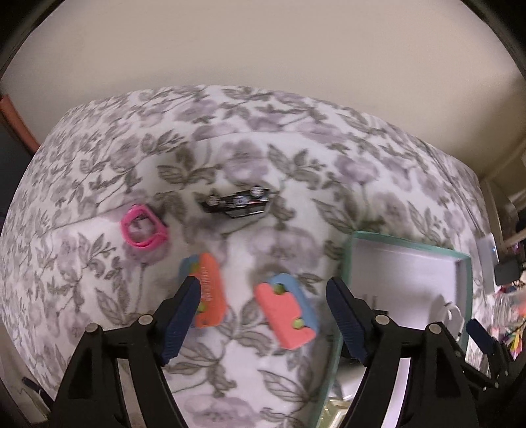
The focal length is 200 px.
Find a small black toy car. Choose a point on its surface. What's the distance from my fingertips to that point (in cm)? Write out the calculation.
Where the fingertips would meet: pixel (261, 278), depth ≈ 13.1 cm
Small black toy car: pixel (238, 204), depth ≈ 19.9 cm
Ahead = object depth - fingertip depth = 19.9 - 13.1 = 6.8 cm
Right of the fingertips ≈ -2.3 cm
Down from the fingertips ≈ -5.6 cm
Straight-line distance = √(ahead² + right² + down²) = √(6.8² + (-2.3)² + (-5.6)²) = 9.1 cm
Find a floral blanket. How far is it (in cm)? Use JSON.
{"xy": [230, 158], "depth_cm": 24.2}
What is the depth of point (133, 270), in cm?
19.7
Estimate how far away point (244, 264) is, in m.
0.204
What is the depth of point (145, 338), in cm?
6.2
